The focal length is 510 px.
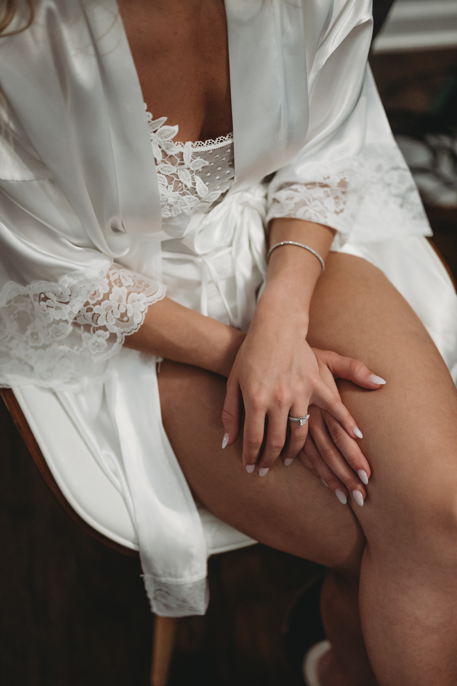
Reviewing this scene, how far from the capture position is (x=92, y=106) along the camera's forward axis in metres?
0.59

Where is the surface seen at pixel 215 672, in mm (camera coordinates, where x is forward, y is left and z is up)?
(1133, 30, -734)

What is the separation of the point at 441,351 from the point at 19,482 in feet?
3.93

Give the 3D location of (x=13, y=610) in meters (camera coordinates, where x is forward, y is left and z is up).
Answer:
(1.23, 0.52, -0.65)

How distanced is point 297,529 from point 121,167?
0.54m

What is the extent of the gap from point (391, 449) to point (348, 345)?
17cm

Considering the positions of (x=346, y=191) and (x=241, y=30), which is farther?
(x=346, y=191)

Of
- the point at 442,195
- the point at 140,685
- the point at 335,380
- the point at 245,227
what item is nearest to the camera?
the point at 335,380

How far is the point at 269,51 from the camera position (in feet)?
2.19

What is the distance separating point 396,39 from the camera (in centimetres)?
271

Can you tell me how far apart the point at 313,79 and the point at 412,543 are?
65cm

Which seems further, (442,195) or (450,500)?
(442,195)

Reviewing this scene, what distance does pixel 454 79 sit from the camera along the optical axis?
2514 mm

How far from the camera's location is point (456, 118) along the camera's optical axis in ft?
7.35

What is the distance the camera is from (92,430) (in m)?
0.83

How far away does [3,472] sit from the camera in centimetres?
148

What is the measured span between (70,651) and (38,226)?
1.00 metres

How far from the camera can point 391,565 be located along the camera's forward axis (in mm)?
631

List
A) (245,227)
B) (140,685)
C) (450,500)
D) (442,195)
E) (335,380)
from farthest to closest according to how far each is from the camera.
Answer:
(442,195) → (140,685) → (245,227) → (335,380) → (450,500)

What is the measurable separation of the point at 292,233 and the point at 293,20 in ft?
0.95

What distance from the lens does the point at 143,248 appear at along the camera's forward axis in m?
0.79

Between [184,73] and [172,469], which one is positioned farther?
[172,469]

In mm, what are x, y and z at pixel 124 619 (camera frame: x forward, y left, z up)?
(1215, 248, -659)
